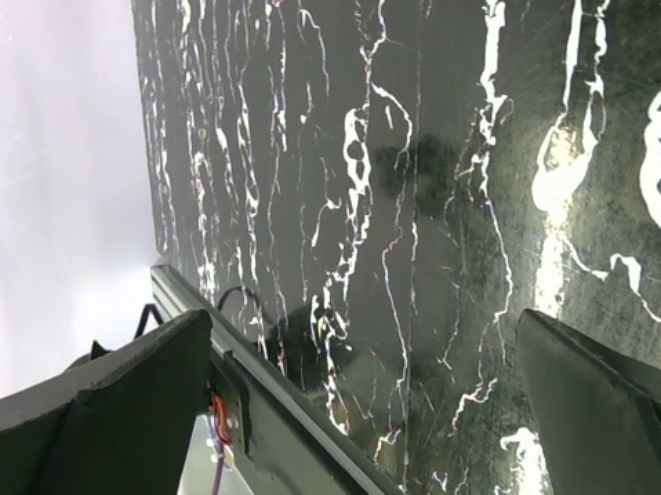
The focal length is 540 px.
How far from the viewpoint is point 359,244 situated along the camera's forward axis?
0.296m

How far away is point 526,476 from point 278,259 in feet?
0.780

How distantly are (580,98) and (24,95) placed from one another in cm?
72.8

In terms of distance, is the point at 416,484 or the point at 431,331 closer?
the point at 431,331

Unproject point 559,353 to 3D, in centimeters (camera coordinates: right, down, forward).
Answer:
(5.1, 2.4, 11.6)

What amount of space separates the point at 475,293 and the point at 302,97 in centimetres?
17.2

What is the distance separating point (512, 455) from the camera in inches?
8.42

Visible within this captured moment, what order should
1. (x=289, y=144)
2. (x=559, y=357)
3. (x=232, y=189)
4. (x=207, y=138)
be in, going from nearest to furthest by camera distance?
(x=559, y=357)
(x=289, y=144)
(x=232, y=189)
(x=207, y=138)

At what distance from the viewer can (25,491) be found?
0.239ft

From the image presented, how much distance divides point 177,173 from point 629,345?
542 millimetres

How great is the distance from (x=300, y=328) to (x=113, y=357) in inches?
10.91

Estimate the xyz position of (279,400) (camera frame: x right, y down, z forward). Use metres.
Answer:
(-0.042, 0.128, 0.455)

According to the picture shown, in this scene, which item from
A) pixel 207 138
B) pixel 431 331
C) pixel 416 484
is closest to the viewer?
pixel 431 331

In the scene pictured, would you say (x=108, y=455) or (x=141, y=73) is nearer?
(x=108, y=455)

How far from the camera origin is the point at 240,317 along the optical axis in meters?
0.499

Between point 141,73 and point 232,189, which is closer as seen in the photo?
point 232,189

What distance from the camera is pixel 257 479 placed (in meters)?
0.510

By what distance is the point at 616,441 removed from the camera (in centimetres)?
8.9

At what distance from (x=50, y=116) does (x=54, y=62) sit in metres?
0.068

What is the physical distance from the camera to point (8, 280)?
2.444 ft

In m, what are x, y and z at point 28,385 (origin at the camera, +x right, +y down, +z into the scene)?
(-0.426, 0.195, 0.786)

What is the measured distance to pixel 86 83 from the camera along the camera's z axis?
2.410 ft

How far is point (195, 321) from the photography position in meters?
0.141
